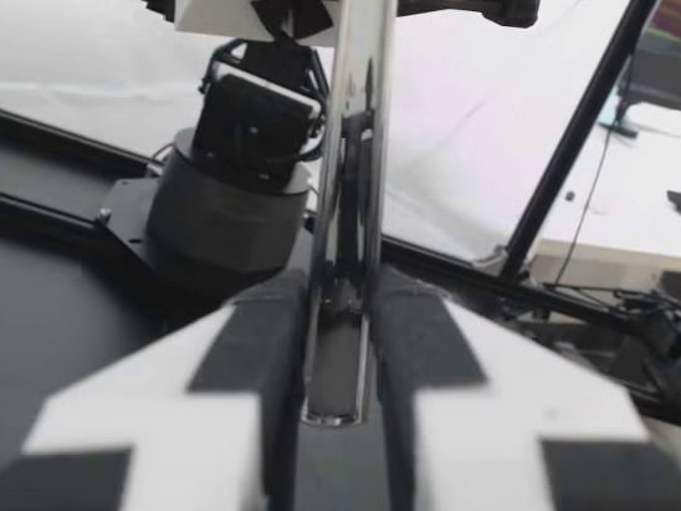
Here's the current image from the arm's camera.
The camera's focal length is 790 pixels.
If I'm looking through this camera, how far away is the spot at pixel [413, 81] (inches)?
The spot at pixel [413, 81] sits about 36.4in away.
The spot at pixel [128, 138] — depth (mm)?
Close to 865mm.
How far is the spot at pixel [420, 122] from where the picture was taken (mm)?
Estimated at 935mm.
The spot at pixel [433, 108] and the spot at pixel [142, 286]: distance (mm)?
Roughly 448mm in a straight line.
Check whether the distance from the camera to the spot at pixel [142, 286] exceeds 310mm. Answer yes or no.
yes
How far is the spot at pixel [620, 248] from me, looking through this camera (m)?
Depth: 0.957m.
